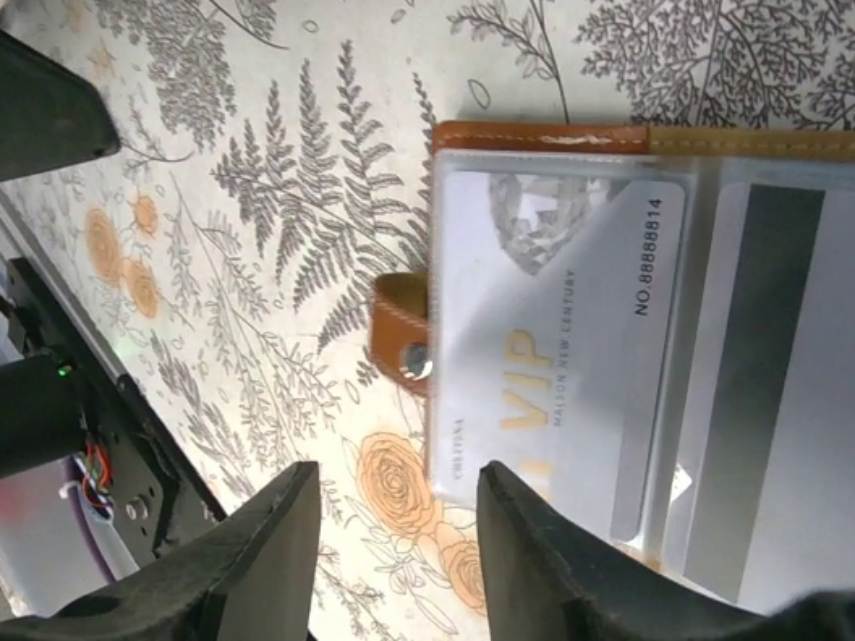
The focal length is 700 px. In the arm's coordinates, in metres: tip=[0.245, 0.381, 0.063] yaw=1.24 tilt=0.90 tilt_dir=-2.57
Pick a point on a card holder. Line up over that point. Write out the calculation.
Card holder: at (609, 428)
Where the gripper would land: (514, 415)
Error right in the picture ≈ 0.024 m
Error up in the picture ≈ 0.003 m
Picture right, in the arm's axes = (cos(yaw), sin(yaw)) = (cos(1.24), sin(1.24)) = (0.325, 0.946)
Picture up, in the arm's axes = (-sin(yaw), cos(yaw)) = (-0.946, 0.325)
Move = error right · picture right + error up · picture up = 0.024 · (0.325, 0.946) + 0.003 · (-0.946, 0.325) = (0.005, 0.024) m
Goal = tip + move = (0.245, 0.381) + (0.005, 0.024) = (0.250, 0.405) m
Length of the move = √(0.005² + 0.024²) = 0.025 m
Lined up before the move (within 0.02 m)? 0.025 ≥ 0.02, so no
